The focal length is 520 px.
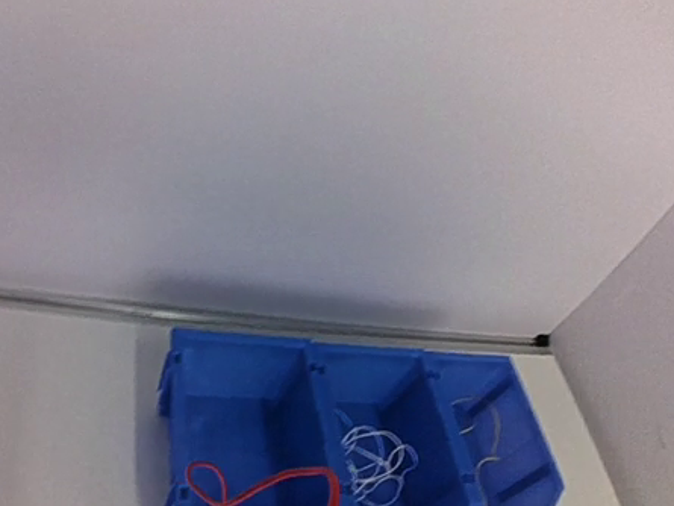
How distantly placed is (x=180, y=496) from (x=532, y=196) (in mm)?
577

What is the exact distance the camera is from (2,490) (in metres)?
0.390

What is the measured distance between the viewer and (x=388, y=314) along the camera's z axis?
31.55 inches

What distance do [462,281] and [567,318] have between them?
1.067 ft

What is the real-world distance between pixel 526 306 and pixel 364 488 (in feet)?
1.579

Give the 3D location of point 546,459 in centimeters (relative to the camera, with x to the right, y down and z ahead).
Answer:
(26.6, 25.5, 57.7)

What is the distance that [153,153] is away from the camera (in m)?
0.505

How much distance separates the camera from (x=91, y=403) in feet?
1.654

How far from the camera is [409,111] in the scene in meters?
0.544

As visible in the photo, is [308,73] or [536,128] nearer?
[308,73]

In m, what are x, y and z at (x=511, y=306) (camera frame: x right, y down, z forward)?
(0.308, 0.092, 0.875)

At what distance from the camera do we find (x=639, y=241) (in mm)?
830

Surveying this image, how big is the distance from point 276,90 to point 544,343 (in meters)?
0.777

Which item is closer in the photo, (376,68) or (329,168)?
(376,68)

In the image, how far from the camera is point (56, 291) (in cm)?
60.0

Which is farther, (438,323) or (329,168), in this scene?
(438,323)

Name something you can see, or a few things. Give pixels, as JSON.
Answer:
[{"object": "red wire", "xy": [332, 497]}]

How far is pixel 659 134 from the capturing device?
2.123 ft
